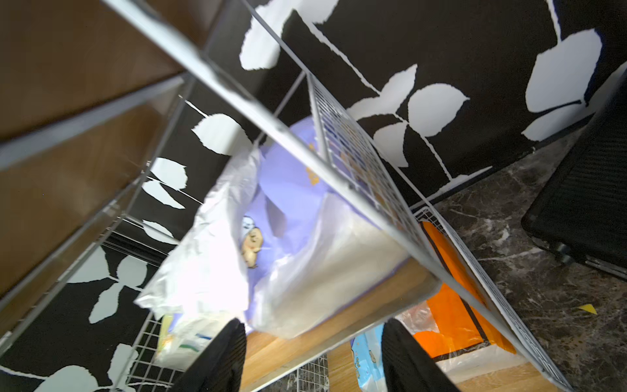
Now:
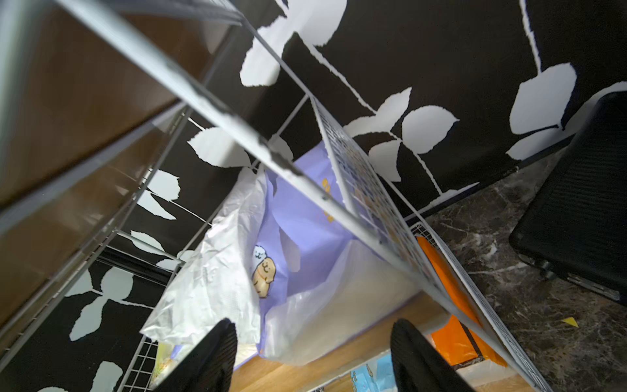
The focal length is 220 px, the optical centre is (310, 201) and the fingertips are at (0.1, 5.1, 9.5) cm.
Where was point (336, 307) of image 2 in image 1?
[319, 274]
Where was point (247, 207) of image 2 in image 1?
[239, 181]
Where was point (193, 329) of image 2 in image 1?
[185, 299]
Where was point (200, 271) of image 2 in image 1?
[192, 244]
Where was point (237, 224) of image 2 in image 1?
[227, 197]
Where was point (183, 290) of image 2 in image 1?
[177, 262]
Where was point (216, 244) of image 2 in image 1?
[207, 217]
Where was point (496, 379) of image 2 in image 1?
[504, 367]
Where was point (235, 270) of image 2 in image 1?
[224, 240]
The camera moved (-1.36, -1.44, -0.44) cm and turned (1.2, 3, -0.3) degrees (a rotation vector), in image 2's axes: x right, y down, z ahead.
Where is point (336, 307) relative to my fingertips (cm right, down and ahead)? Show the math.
Match in image 1: (319, 274)
Lens distortion: small
Without the rotation = (319, 274) rotated by (-1.2, -3, 0.3) degrees = (307, 279)
Parallax in x = 307 - 336 = -29 px
Pixels from centre = 307 - 310 = -3 px
Depth = (focal length × move right - pixels from centre × move ahead) / parallax = (220 × (-1.36) - (-3) × (-0.44)) / (-29) = (-299.2 - 1.32) / (-29) = -300.52 / (-29) = 10.4 cm
Right of the camera ≈ 1.2 cm
Down from the camera ≈ 4.6 cm
Offset = (right, down, depth) - fingertips = (1.2, 4.6, 10.4) - (0.1, 5.1, 9.5) = (1.1, -0.5, 0.9) cm
If I closed now, would that point be between the fingertips? maybe
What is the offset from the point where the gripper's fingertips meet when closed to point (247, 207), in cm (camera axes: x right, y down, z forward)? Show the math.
Match in image 1: (239, 181)
Lens distortion: small
Without the rotation = (239, 181) rotated by (-1.2, -3, 0.3) degrees = (226, 185)
Parallax in y = 185 - 207 = -22 px
Pixels from centre = 185 - 201 = -16 px
Depth = (focal length × move down - pixels from centre × move ahead) / parallax = (220 × (-1.44) - (-16) × (-0.44)) / (-22) = (-316.8 - 7.04) / (-22) = -323.84 / (-22) = 14.7 cm
Right of the camera = (x - centre x) × depth / focal length = (247 - 310) × 14.7 / 220 = -4.2 cm
Down from the camera = (y - centre y) × depth / focal length = (207 - 201) × 14.7 / 220 = 0.4 cm
Offset = (right, down, depth) - fingertips = (-4.2, 0.4, 14.7) - (0.1, 5.1, 9.5) = (-4.3, -4.7, 5.2) cm
If I closed now, would that point be between the fingertips? no
